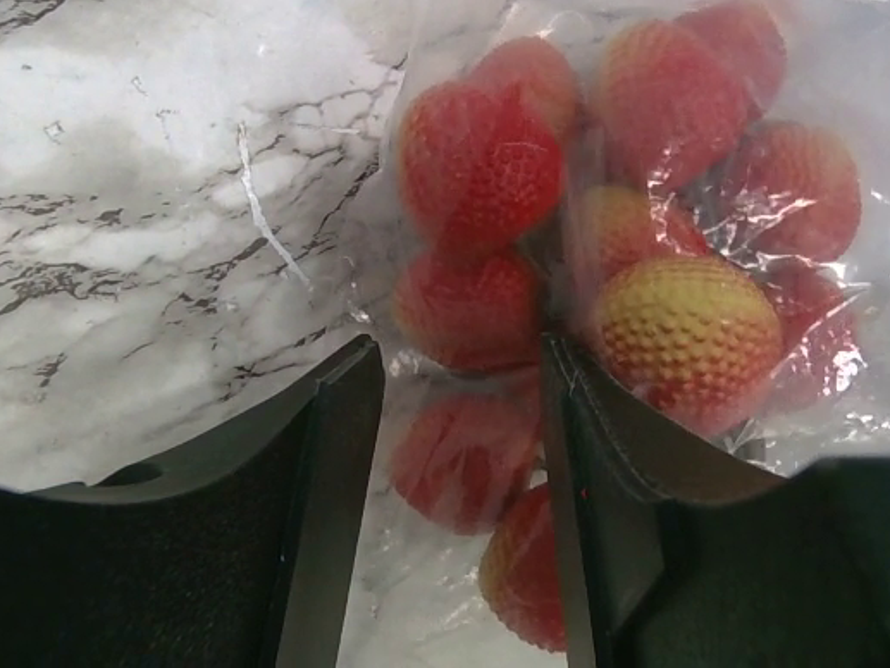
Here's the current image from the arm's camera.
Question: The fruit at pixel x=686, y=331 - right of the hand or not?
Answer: yes

